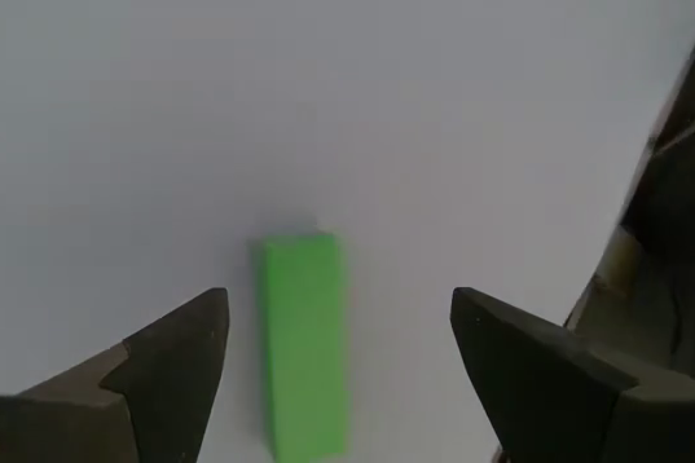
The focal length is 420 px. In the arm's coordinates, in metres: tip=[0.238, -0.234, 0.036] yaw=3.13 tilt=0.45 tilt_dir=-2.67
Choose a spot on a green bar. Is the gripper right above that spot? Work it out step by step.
Green bar: at (303, 345)
Where the gripper would land: (293, 279)
Error right in the picture ≈ 0.003 m
Error up in the picture ≈ -0.024 m
Picture right, in the arm's axes = (cos(yaw), sin(yaw)) = (cos(3.13), sin(3.13)) = (-1.000, 0.012)
Picture up, in the arm's axes = (-sin(yaw), cos(yaw)) = (-0.012, -1.000)
Move = error right × picture right + error up × picture up = 0.003 × (-1.000, 0.012) + (-0.024) × (-0.012, -1.000) = (-0.003, 0.024) m
Target = tip + move = (0.238, -0.234) + (-0.003, 0.024) = (0.235, -0.210) m
Length of the move = √((-0.003)² + 0.024²) = 0.024 m
Lined up (within 0.02 m)? 0.024 ≥ 0.02, so no
